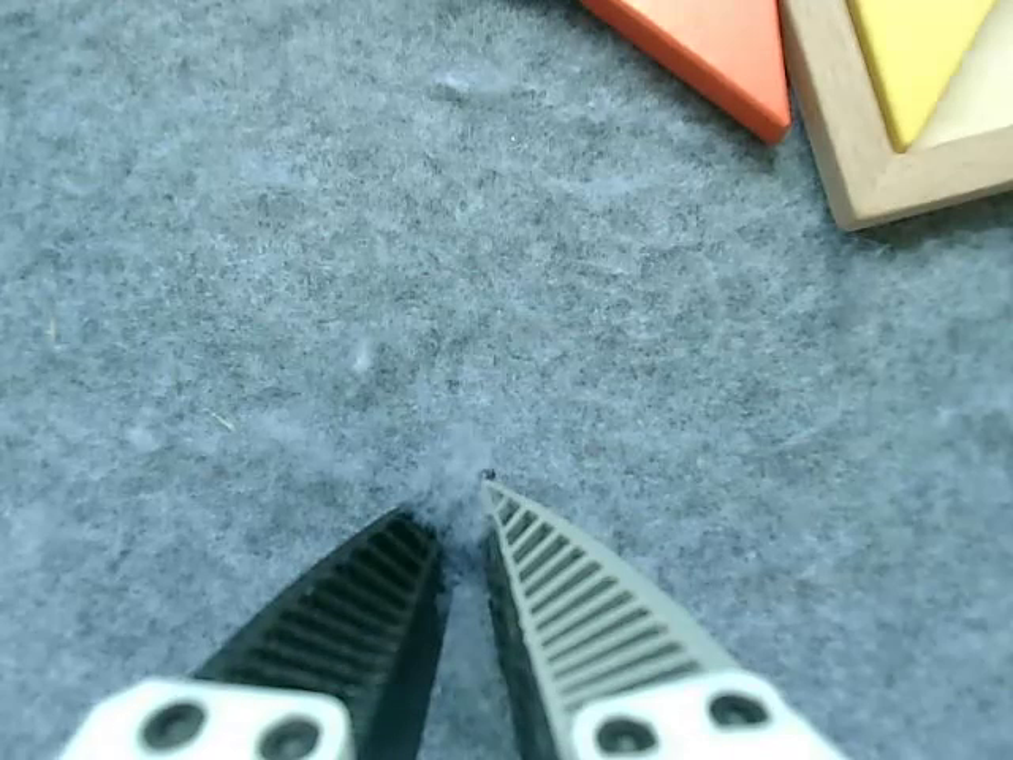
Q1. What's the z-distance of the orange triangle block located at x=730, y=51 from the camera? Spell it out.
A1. Thirteen centimetres.

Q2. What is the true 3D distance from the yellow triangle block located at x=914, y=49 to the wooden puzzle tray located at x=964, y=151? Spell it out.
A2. Two centimetres.

